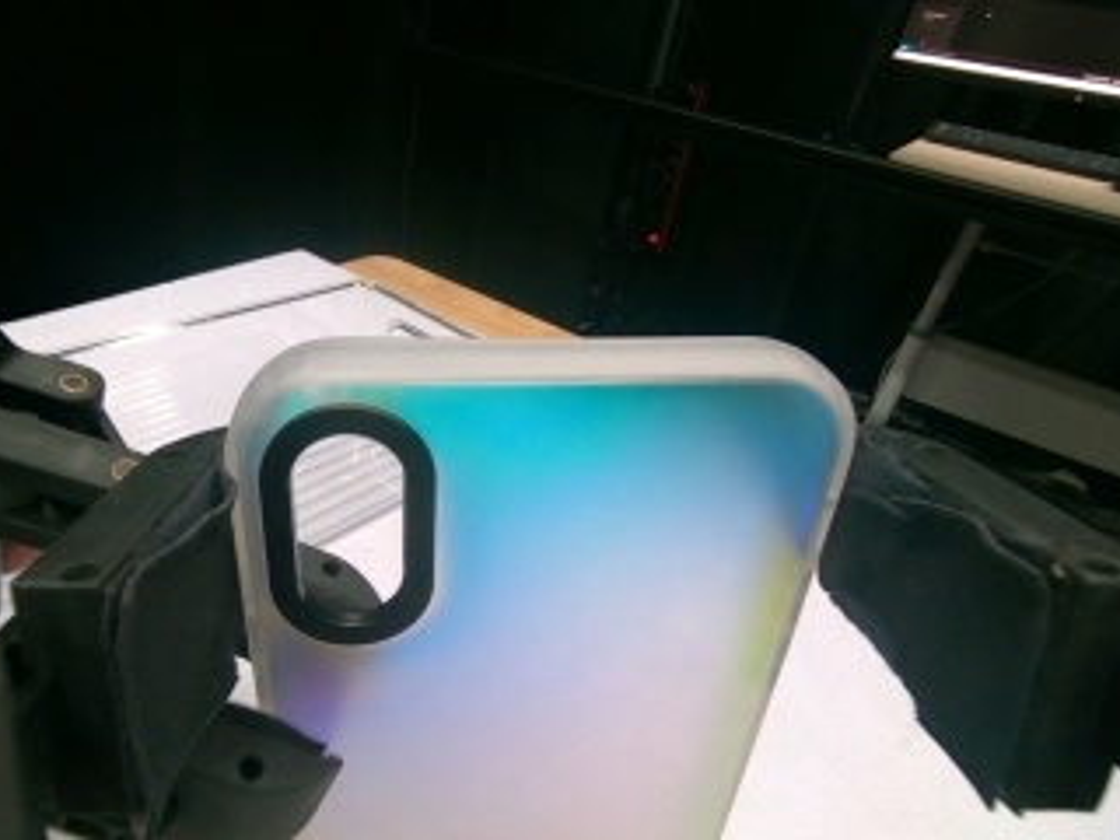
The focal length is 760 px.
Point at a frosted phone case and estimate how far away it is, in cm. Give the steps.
Position in the image: (530, 701)
Opposite edges: (246, 589), (803, 589)
Apparent size = 803 - 246 = 557 px
Actual size ≈ 6.5 cm
Depth = focal length * actual size / apparent size = 760 * 6.5 / 557 = 8.9 cm
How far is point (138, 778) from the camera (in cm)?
6.5
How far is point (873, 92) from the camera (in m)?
1.390
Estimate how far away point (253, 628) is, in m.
0.088
